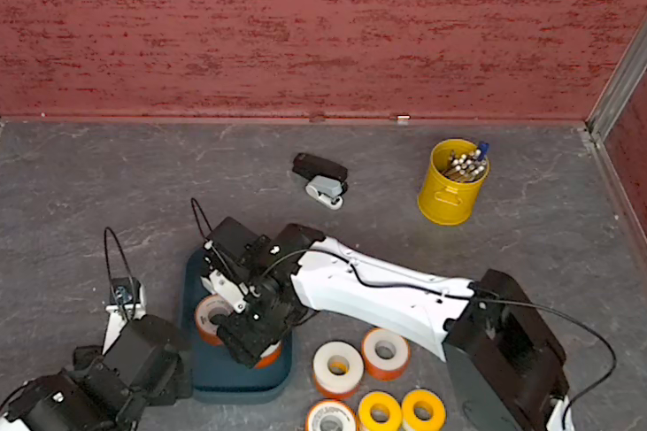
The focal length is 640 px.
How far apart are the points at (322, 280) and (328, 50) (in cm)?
61.3
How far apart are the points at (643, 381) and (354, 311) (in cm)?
56.5
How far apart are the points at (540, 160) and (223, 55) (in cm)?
61.3
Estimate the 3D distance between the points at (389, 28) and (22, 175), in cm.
69.9
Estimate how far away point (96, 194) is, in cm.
112.4
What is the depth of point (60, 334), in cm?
96.0
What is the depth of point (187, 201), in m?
1.116
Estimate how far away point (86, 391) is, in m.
0.612
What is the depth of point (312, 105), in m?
1.251
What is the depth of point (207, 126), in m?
1.237
